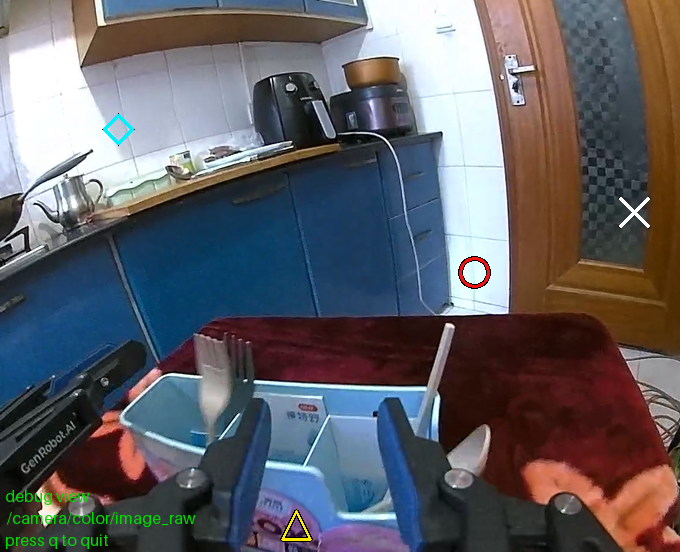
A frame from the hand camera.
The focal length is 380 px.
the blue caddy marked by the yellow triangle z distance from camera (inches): 6.7
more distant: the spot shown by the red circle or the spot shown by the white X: spot shown by the red circle
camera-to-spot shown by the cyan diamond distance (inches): 40.1
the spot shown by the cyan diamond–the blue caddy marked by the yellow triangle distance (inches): 49.9
